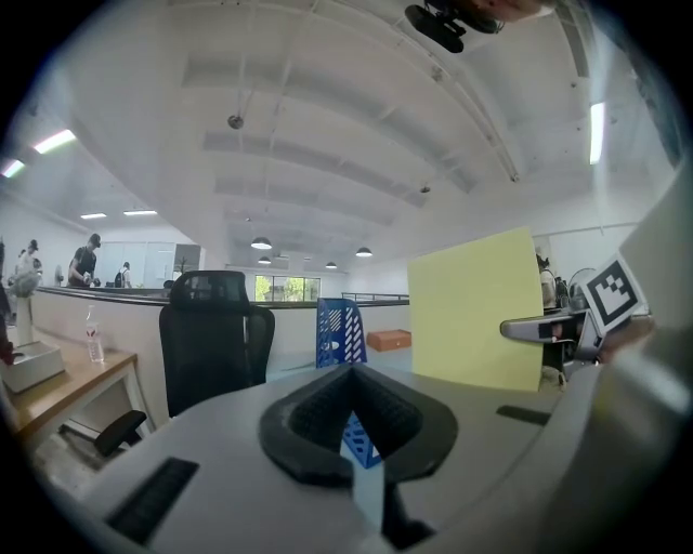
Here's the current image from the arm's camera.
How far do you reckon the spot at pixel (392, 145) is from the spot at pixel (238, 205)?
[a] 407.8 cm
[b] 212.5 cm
a
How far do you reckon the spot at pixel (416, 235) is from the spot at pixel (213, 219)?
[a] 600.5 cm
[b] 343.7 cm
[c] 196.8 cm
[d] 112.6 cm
a
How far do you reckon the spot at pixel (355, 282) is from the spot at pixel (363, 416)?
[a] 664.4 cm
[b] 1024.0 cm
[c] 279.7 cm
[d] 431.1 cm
a
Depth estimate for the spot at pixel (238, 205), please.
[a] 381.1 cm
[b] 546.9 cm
a
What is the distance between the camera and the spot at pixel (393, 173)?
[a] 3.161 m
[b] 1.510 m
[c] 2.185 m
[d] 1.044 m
a
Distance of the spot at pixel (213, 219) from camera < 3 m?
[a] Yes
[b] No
b
